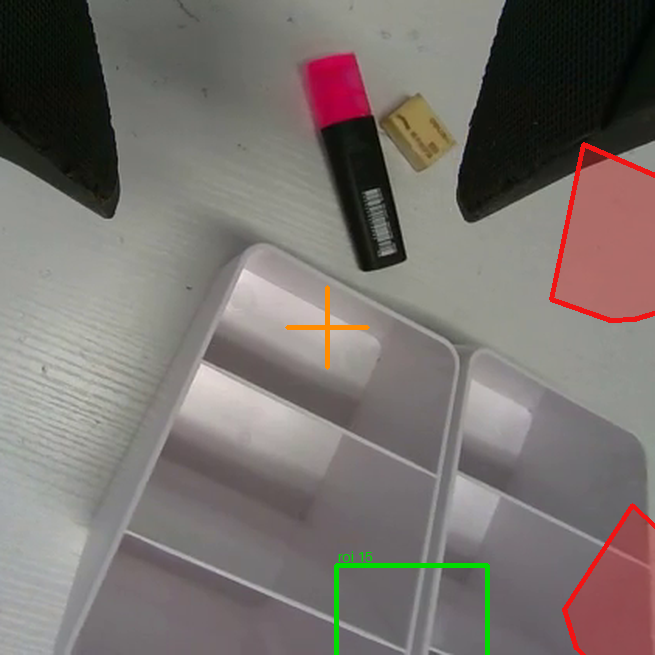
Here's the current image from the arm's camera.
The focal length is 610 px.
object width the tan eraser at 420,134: 3 centimeters
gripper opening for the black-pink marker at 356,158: 3 centimeters
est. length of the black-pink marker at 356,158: 10 centimeters
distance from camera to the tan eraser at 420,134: 30 centimeters
